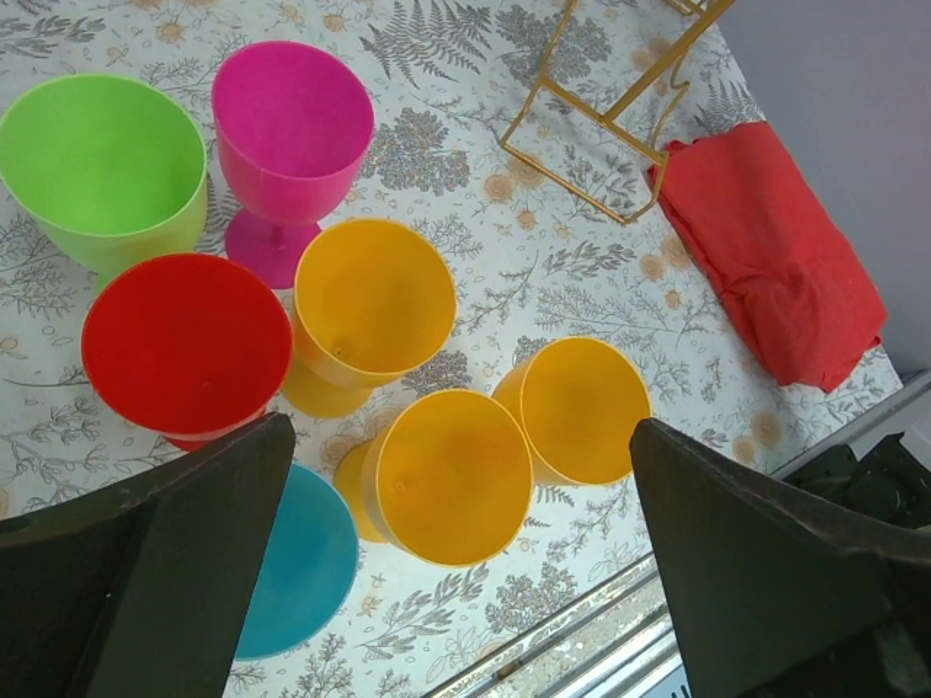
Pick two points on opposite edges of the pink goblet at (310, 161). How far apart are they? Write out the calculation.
Actual size ≈ 7.5 cm
Endpoints: (223, 170), (365, 156)
Size in pixels = √((365 - 223)² + (170 - 156)²) = 143 px
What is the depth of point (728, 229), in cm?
59.5
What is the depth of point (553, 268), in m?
0.529
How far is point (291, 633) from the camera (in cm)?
23.5
